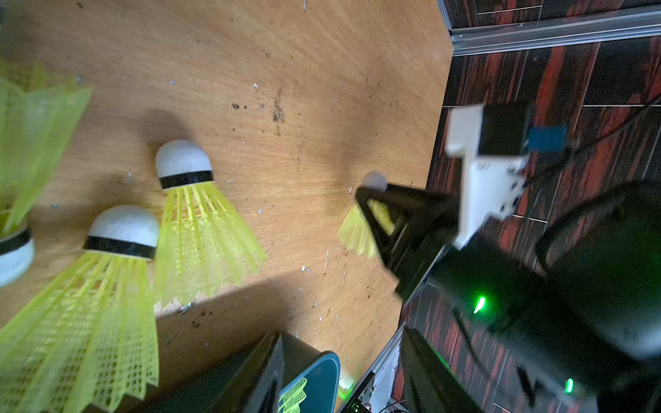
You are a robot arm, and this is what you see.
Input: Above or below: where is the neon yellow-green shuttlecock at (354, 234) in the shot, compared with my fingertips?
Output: above
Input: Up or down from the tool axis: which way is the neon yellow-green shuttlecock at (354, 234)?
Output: down
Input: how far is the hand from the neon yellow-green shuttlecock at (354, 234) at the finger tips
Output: 14.4 cm
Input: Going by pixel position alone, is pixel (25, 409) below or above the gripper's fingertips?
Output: below
